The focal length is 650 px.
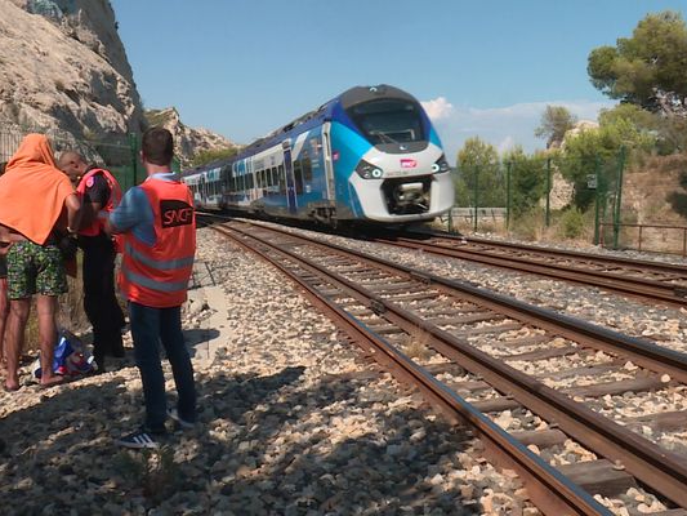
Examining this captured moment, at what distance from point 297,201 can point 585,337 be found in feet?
46.1

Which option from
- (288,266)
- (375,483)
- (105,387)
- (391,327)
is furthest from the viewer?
(288,266)

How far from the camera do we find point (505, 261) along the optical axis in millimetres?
11823

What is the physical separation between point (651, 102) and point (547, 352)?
33998 mm

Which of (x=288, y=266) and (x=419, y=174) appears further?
(x=419, y=174)

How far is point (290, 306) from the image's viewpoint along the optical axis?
8.55 metres

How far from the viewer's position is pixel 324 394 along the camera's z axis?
4930 millimetres

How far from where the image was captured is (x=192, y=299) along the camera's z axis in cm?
908

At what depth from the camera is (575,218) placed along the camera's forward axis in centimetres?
1888

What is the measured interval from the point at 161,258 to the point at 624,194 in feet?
82.0

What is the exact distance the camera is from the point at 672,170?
2594 centimetres

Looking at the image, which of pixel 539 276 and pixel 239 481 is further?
pixel 539 276

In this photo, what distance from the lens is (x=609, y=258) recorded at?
1146 centimetres

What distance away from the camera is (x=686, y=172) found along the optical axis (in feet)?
81.1

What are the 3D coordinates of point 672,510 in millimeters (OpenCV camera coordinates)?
(1493, 1145, 2959)

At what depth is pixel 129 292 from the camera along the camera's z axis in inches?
159

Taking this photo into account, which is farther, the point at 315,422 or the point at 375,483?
the point at 315,422

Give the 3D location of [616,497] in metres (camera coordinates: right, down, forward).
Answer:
(1.31, 1.15, 3.13)

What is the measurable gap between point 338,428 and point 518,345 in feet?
8.01

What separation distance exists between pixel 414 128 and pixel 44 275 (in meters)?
12.2

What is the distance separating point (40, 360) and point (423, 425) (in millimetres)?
3276

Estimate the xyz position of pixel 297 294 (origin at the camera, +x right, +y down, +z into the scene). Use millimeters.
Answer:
(-666, 527, 9335)

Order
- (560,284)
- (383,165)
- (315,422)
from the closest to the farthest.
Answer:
(315,422) → (560,284) → (383,165)
